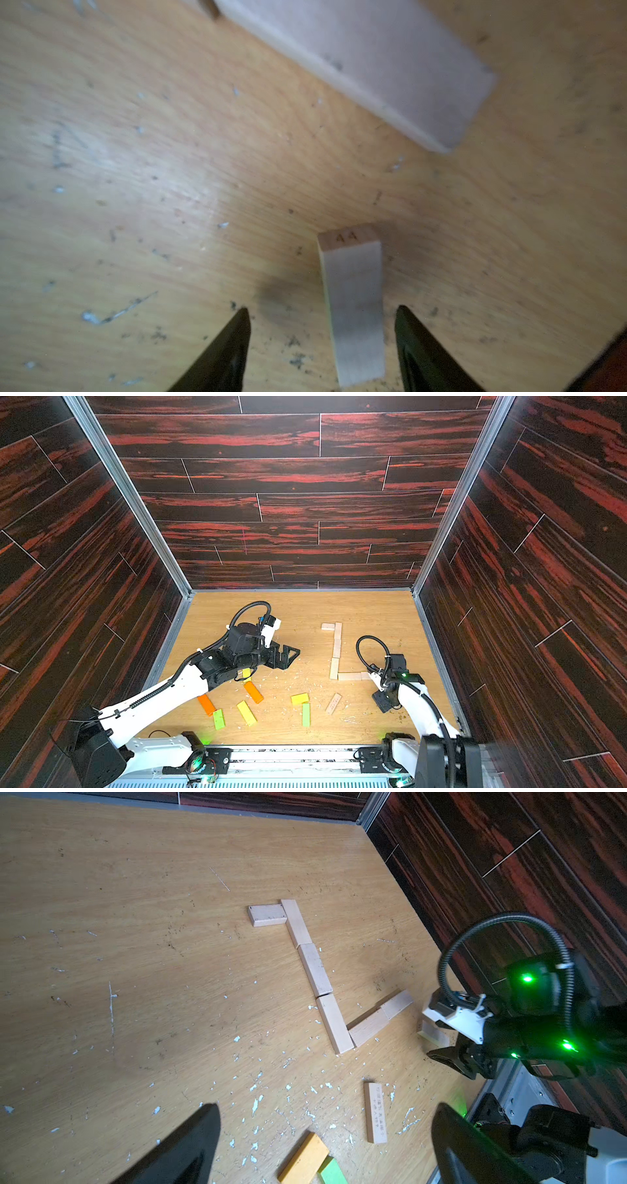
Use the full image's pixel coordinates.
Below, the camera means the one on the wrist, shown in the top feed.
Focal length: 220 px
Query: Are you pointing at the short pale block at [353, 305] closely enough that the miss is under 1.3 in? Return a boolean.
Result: true
